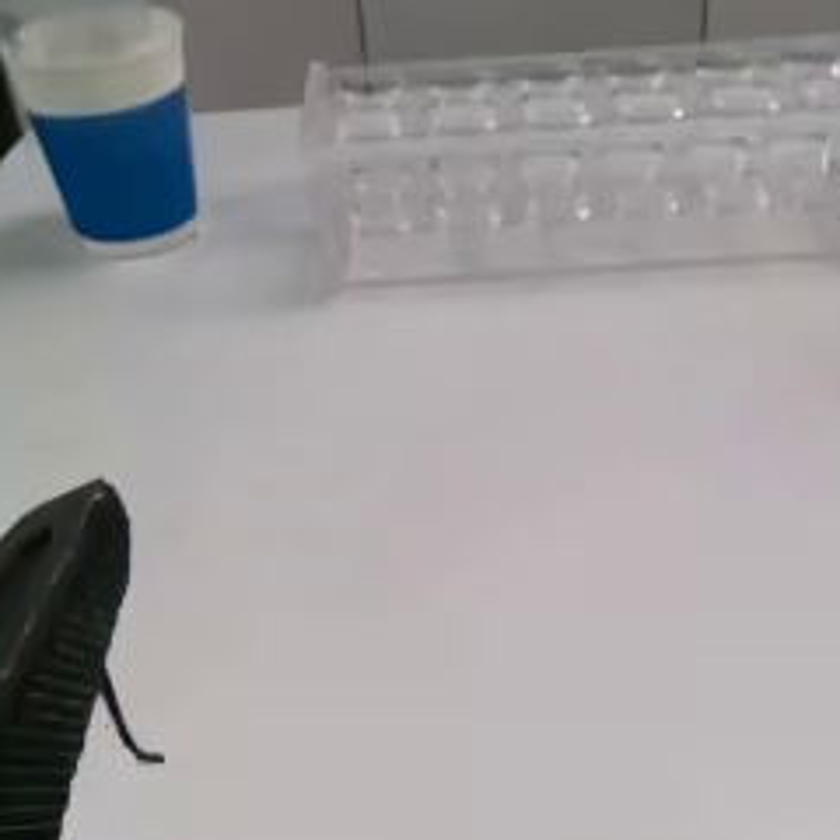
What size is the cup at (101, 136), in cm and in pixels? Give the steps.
Real size ~ 10.1 cm
Edges: (89, 8), (112, 252)
Size in the image = sqrt((112 - 89)**2 + (252 - 8)**2) = 245 px
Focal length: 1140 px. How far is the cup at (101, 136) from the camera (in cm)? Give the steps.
Distance from the camera = focal length * real size / size in the image = 1140 * 10.1 / 245 = 47.0 cm
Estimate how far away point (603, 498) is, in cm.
36.5
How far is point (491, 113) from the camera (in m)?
0.450
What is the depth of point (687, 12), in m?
1.302
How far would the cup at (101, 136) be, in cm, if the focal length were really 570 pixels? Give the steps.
Distance from the camera = focal length * real size / size in the image = 570 * 10.1 / 245 = 23.5 cm
